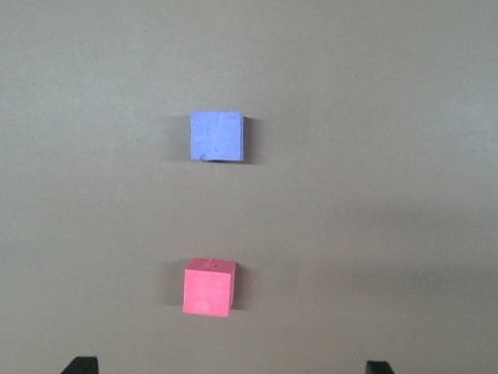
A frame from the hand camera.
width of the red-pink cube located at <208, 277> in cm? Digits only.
6.4
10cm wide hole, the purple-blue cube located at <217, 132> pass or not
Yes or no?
yes
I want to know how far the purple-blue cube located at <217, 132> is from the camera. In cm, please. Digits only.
55.4
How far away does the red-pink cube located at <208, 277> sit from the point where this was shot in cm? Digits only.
58.2
